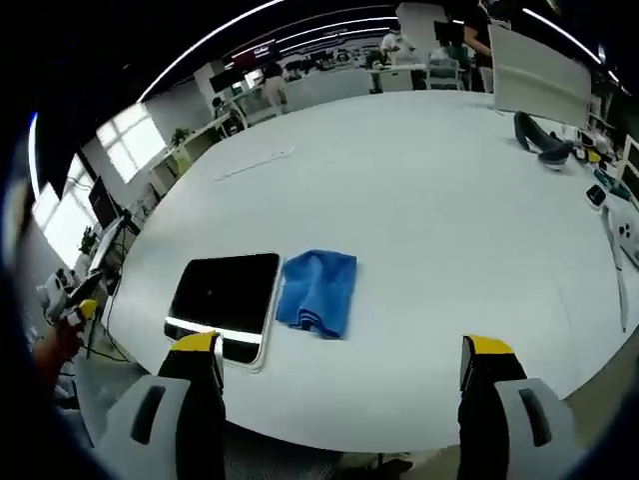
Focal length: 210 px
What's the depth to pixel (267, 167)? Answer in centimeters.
Pixel (267, 167) sits 48 cm from the camera.
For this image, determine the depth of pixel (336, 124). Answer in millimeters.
Pixel (336, 124) lies at roughly 540 mm from the camera.
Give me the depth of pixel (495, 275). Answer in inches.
From where the picture was taken, pixel (495, 275) is about 7 in away.
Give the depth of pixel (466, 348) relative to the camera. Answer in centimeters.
The camera is separated from pixel (466, 348) by 8 cm.
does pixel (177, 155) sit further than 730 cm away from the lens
no
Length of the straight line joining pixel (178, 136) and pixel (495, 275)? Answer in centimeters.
From pixel (178, 136) to pixel (495, 275) it is 518 cm.
